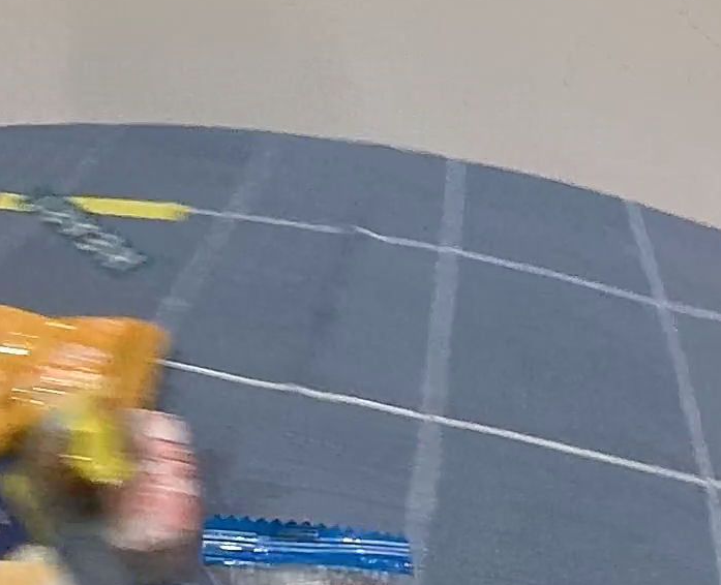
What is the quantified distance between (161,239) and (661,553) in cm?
28.7

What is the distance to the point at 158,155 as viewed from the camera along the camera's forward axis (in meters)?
0.423

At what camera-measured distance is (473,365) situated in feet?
0.902

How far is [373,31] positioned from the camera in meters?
0.405

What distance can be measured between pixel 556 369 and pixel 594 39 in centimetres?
23.7

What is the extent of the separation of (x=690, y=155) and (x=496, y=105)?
141 millimetres

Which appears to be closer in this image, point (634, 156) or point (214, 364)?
point (214, 364)

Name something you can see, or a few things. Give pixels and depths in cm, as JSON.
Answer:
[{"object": "blue checked tablecloth", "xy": [624, 394], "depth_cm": 27.2}, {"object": "orange bag", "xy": [65, 363], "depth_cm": 21.5}, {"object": "small pink sweet", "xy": [163, 482], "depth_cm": 17.9}]

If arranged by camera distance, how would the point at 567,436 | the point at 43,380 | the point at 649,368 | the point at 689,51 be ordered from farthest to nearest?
the point at 689,51
the point at 649,368
the point at 567,436
the point at 43,380

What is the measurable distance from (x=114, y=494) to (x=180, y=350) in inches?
3.97

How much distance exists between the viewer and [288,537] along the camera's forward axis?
0.113 meters

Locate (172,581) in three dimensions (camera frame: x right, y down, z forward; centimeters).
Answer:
(-6.0, 9.0, 18.1)

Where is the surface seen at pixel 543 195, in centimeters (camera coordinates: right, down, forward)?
(12.2, -6.9, 41.4)

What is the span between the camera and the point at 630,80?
0.386 metres

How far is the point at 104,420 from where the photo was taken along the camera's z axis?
0.192 m

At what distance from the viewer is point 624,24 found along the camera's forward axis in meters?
0.367

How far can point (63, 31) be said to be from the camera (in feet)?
1.407

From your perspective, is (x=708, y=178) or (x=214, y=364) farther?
(x=708, y=178)
